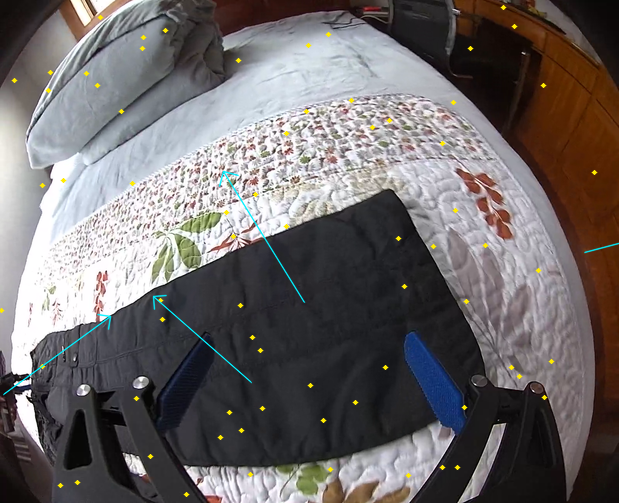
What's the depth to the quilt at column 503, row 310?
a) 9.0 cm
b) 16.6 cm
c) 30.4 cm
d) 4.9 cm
b) 16.6 cm
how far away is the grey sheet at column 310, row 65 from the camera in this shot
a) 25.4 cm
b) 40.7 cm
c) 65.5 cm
b) 40.7 cm
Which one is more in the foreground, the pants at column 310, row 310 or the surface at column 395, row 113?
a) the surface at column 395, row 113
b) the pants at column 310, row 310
b) the pants at column 310, row 310
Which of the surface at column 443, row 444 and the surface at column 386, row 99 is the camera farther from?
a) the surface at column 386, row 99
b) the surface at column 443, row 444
a) the surface at column 386, row 99
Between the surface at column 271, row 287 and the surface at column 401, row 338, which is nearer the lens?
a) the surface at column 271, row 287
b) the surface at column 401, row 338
b) the surface at column 401, row 338
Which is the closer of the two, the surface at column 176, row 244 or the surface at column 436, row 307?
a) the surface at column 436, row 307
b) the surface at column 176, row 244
a) the surface at column 436, row 307
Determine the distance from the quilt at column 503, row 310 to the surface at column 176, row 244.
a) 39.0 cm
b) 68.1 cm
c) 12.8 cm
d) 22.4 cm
a) 39.0 cm
